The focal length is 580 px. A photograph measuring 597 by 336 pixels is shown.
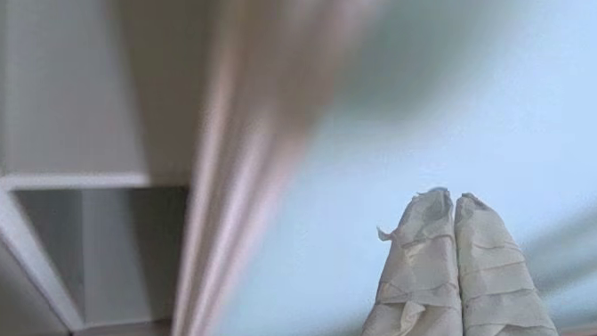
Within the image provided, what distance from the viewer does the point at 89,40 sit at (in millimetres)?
451

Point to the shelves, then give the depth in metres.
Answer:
(75, 181), 0.398 metres

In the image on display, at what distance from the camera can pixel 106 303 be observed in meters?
0.793

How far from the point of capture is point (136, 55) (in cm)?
45.4

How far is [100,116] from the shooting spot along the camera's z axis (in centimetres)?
42.6

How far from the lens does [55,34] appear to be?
44.8 centimetres

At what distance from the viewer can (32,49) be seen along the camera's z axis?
437 mm

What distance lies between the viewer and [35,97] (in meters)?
0.422
